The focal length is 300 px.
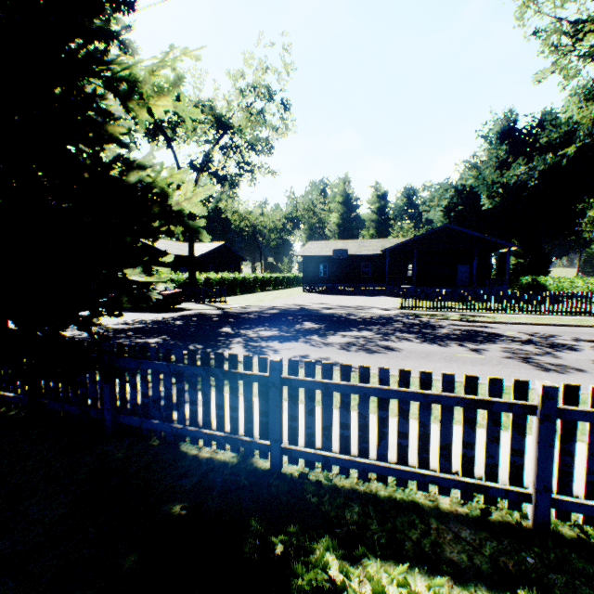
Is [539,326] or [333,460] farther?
[539,326]

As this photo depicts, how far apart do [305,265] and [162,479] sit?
3381 cm

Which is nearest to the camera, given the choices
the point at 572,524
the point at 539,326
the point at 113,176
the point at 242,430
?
the point at 572,524

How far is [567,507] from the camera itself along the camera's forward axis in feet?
8.39

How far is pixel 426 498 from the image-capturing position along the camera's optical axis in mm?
2951

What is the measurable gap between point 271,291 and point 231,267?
38.8 feet

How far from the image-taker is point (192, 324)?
526 inches

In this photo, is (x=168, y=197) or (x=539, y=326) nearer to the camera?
(x=168, y=197)

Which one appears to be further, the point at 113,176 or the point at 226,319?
the point at 226,319

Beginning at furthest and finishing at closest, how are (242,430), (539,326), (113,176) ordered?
(539,326)
(113,176)
(242,430)

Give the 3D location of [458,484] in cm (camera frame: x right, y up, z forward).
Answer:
(154, -177, 282)

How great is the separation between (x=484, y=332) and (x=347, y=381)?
34.6 feet

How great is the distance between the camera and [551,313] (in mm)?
15688

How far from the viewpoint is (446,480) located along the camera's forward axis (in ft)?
9.34

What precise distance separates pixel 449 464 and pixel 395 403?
6.75 feet

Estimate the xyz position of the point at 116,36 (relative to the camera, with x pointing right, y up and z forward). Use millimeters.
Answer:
(-1655, 2387, 2723)

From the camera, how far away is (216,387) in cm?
364

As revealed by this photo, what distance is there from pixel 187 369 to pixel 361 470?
230cm

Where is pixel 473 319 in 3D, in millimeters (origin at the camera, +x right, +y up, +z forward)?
(8237, -1059, 13836)

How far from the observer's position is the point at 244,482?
309 cm

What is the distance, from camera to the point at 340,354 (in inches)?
329

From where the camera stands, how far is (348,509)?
2.84 meters

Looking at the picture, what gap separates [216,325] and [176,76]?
33.4ft
